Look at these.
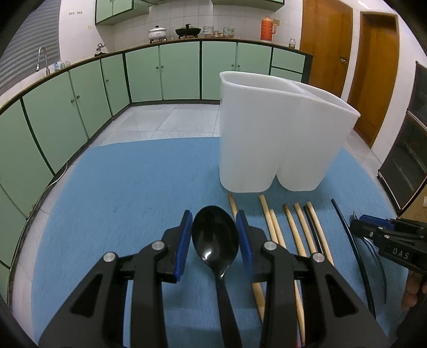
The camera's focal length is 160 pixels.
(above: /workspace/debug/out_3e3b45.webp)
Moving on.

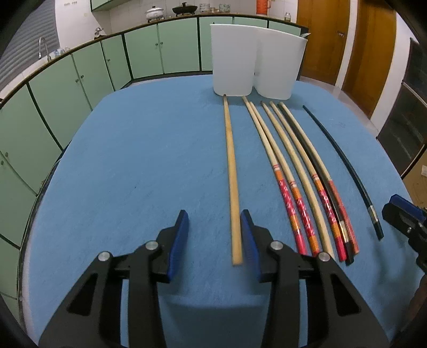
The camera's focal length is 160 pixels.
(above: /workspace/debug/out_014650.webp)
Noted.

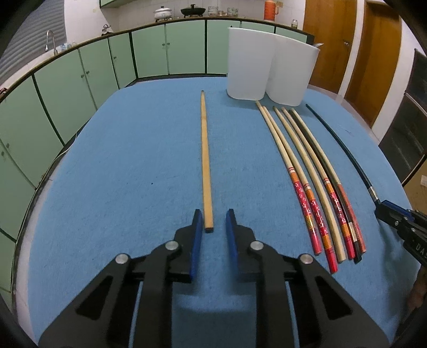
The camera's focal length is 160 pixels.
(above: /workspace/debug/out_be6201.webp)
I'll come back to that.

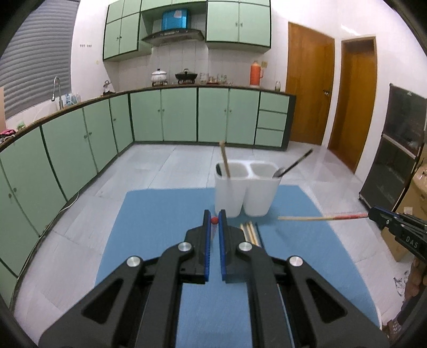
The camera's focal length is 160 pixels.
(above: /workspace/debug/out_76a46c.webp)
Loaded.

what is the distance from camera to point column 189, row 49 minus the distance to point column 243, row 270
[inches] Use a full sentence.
Compared with point column 243, row 270, point column 189, row 49 is farther from the lens by 70.7 in.
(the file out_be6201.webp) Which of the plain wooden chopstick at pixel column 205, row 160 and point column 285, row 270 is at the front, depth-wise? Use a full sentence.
Looking at the plain wooden chopstick at pixel column 205, row 160 and point column 285, row 270, the camera sits closer to point column 285, row 270.
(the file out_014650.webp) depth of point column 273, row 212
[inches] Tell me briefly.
The camera depth at point column 273, row 212 is 5.0 in.
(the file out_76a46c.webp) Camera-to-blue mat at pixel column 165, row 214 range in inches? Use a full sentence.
The depth of the blue mat at pixel column 165, row 214 is 15.6 in.
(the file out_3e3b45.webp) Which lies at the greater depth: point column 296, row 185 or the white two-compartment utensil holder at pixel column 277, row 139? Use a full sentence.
Ranking point column 296, row 185 and the white two-compartment utensil holder at pixel column 277, row 139 by depth, the farther comes out as point column 296, row 185.
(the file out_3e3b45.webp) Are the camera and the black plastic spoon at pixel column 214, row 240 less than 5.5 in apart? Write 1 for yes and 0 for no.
1
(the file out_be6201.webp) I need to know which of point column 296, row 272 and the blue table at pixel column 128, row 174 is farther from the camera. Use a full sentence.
Of the two, point column 296, row 272 and the blue table at pixel column 128, row 174, the farther is the blue table at pixel column 128, row 174.
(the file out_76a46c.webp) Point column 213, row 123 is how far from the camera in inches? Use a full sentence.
Point column 213, row 123 has a depth from the camera of 76.8 in.
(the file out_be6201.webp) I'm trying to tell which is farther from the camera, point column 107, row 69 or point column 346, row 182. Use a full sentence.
Of point column 107, row 69 and point column 346, row 182, the camera is farther from point column 107, row 69.
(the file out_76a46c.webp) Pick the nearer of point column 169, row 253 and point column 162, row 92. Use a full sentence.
Looking at point column 169, row 253 and point column 162, row 92, the camera sits closer to point column 169, row 253.
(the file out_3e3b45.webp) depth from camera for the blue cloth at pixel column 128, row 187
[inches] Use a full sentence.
The distance between the lens and the blue cloth at pixel column 128, row 187 is 7.6 in.
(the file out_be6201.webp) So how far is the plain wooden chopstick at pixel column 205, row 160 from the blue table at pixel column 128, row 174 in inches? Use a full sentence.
The distance of the plain wooden chopstick at pixel column 205, row 160 from the blue table at pixel column 128, row 174 is about 3.2 in.
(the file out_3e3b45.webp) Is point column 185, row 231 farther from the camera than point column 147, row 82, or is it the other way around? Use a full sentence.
Of the pair point column 185, row 231 and point column 147, row 82, the one farther out is point column 147, row 82.
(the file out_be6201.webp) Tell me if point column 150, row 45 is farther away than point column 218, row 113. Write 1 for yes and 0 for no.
1
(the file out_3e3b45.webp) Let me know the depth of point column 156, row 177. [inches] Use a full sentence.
The camera sees point column 156, row 177 at a depth of 8.2 in.
